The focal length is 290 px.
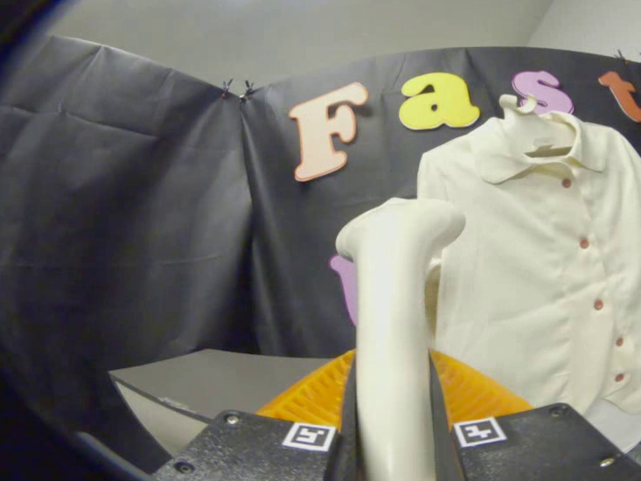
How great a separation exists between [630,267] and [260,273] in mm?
800

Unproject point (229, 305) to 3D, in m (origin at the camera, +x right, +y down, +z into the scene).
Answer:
(-0.240, 0.186, 0.694)

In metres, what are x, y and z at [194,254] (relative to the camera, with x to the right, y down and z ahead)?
(-0.323, 0.040, 0.678)

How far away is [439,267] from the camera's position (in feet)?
1.06

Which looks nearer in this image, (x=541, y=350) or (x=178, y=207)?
(x=541, y=350)

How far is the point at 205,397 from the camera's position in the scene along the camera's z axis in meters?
0.35

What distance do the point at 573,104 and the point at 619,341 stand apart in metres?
0.83

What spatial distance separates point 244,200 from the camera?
31.27 inches

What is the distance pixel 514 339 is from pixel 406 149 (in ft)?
1.98

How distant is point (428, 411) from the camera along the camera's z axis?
0.09m

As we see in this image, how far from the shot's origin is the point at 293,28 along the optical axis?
133.9 cm

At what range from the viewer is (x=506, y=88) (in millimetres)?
616

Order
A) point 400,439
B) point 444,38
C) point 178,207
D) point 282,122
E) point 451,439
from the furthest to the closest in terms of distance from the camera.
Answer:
point 444,38 > point 282,122 > point 178,207 > point 400,439 > point 451,439

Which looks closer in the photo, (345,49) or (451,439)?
(451,439)

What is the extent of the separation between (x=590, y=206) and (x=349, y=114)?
2.243ft

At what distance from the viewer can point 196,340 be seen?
61.3 cm

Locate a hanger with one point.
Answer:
(530, 124)

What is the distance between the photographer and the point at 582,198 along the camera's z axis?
0.26 meters
